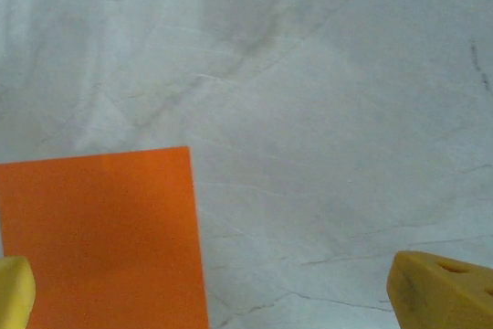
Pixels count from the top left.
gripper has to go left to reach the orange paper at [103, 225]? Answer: Yes.
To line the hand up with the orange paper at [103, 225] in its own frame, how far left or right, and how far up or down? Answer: Left: 7.0 cm / down: 8.6 cm.
